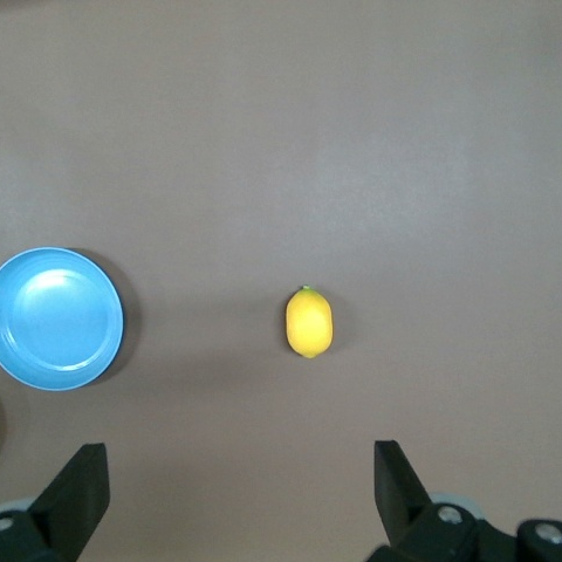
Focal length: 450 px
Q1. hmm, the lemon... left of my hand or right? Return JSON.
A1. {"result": "right"}

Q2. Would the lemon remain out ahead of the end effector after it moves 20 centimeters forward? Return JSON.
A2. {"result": true}

